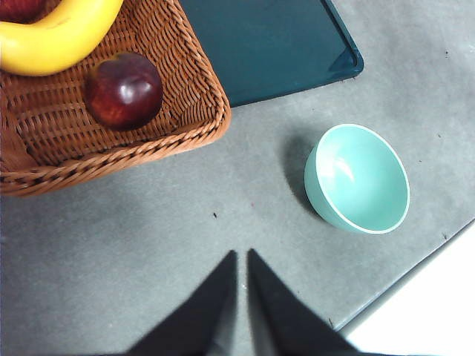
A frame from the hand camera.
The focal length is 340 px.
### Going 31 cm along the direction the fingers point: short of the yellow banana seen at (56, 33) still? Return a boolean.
false

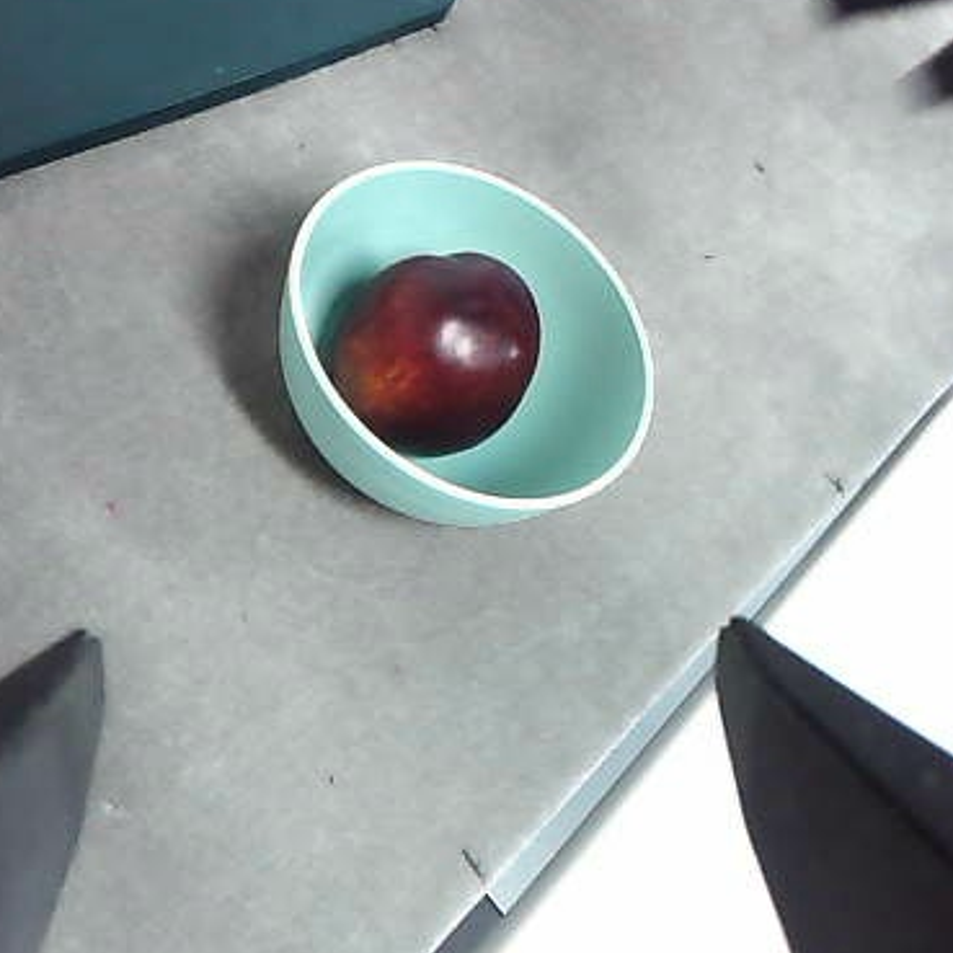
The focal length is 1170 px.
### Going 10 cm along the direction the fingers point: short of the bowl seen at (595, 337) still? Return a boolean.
true

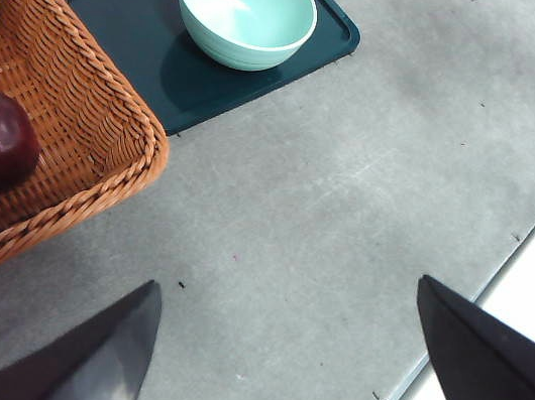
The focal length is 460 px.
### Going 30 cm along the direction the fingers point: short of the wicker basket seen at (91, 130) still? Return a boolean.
false

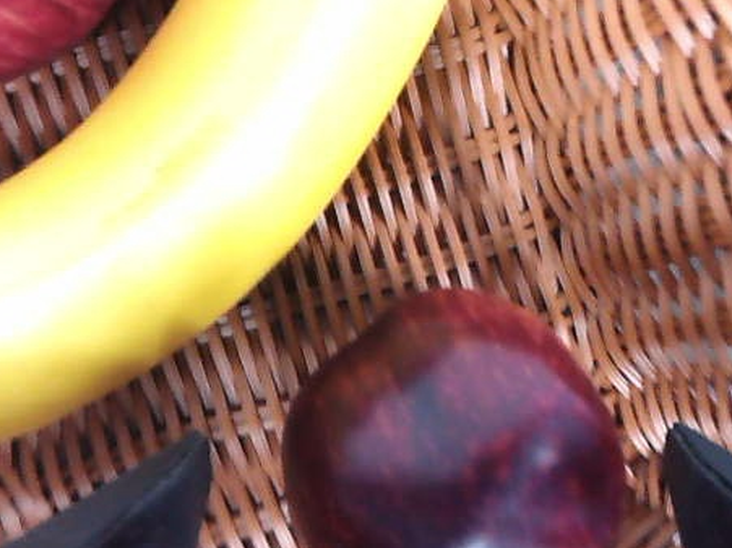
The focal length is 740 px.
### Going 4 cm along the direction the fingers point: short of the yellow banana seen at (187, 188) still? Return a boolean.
false

